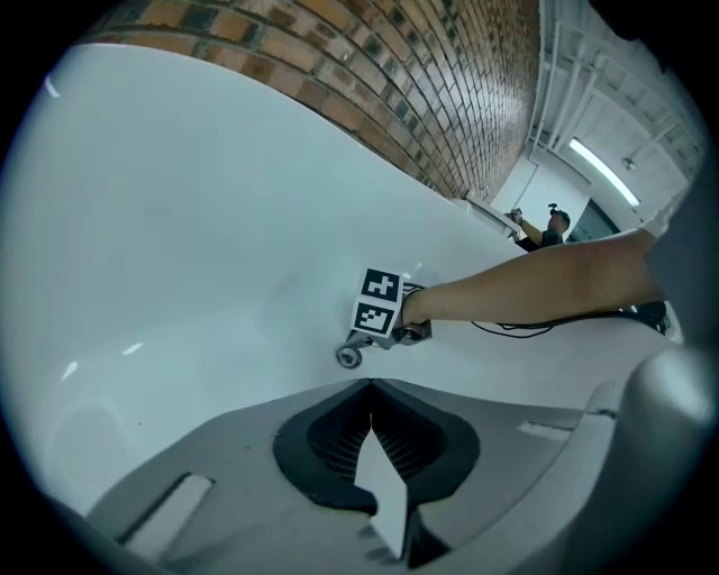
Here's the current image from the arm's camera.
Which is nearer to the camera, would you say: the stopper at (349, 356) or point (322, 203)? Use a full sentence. Between the stopper at (349, 356) and point (322, 203), the one that comes first in depth is point (322, 203).
